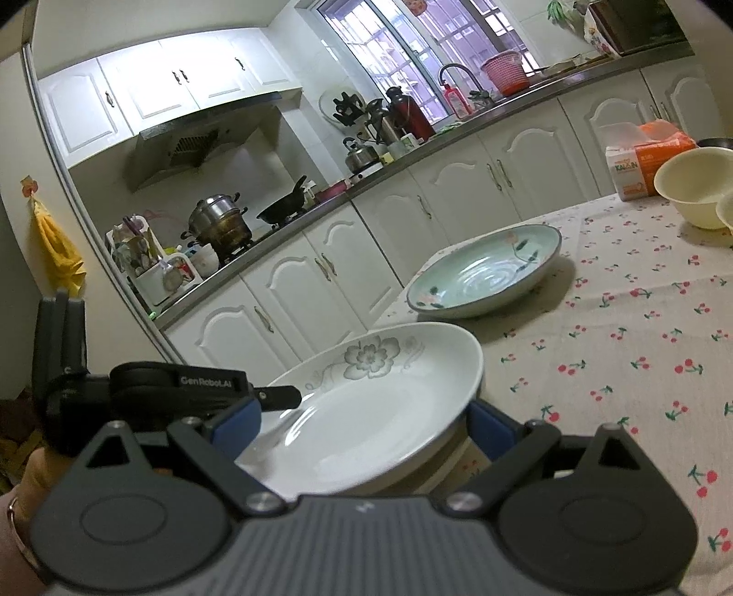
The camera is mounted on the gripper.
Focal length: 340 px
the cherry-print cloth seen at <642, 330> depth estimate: 149 millimeters
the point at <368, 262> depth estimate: 1588 millimeters
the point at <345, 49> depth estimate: 1558 millimeters
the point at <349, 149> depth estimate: 1714 millimeters
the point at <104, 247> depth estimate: 656 millimeters
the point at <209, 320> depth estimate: 1052 millimeters
